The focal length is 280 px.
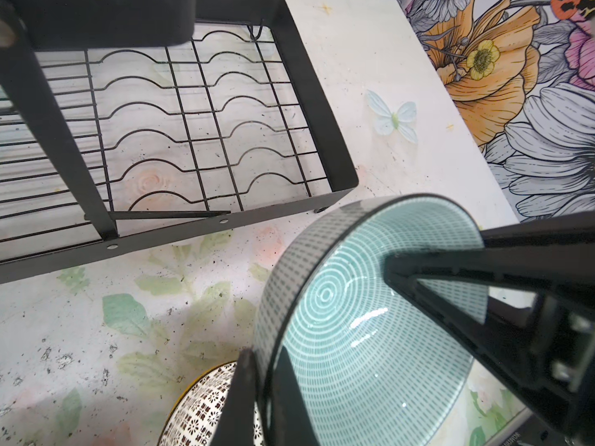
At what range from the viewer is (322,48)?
47.1 cm

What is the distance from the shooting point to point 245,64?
378 mm

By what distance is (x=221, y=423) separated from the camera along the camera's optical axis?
0.065 metres

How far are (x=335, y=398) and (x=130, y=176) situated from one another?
27.8 cm

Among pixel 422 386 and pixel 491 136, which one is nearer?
pixel 422 386

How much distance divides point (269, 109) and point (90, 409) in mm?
362

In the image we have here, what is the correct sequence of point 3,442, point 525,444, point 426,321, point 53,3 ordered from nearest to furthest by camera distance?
point 53,3 → point 426,321 → point 3,442 → point 525,444

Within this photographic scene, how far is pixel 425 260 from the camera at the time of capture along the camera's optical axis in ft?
0.451

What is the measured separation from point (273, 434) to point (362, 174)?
38.0 cm

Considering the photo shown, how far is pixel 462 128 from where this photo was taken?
0.550m

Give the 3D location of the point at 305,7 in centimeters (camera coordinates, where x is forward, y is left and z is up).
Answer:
(48.6, -1.3, 36.2)

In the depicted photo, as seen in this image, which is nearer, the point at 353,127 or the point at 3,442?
the point at 3,442

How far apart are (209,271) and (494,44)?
0.641 meters

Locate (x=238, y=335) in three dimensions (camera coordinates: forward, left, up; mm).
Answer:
(291, 63, -109)

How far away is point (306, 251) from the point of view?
0.091 meters

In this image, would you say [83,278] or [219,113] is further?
[219,113]

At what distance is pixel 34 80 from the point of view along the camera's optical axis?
7.3cm

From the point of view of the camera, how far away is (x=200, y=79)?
0.340 metres

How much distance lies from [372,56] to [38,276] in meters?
0.574

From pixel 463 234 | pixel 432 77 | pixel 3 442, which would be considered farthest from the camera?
pixel 432 77

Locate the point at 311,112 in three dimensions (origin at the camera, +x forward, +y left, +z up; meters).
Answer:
(0.359, -0.016, 0.134)

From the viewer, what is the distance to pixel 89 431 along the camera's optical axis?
8.72 inches

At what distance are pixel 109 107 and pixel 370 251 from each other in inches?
12.56
